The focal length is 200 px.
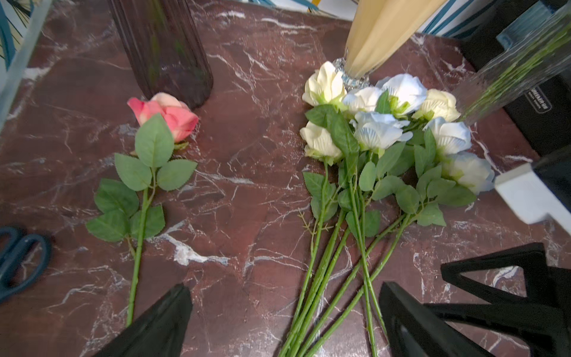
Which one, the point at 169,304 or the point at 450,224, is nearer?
the point at 169,304

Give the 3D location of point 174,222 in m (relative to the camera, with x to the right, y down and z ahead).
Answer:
(-0.144, 0.054, 0.261)

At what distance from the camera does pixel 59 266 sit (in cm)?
22.1

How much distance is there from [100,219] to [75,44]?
277 mm

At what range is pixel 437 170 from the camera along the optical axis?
1.062 feet

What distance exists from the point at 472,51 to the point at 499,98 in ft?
0.799

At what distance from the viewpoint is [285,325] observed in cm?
25.0

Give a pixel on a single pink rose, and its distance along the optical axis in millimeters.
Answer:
(168, 116), 248 millimeters

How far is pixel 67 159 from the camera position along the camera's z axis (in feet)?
0.838

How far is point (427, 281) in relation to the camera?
0.308 meters

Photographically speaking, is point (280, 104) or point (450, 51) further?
point (450, 51)

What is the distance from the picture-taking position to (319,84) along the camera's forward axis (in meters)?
0.322

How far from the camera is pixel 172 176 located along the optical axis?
0.879 ft

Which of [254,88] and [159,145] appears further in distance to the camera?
[254,88]

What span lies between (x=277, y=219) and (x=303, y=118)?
17.3 cm

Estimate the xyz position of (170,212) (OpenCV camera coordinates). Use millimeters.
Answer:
(-151, 43, 263)

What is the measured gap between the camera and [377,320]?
0.903 feet

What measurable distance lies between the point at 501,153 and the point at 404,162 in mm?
296
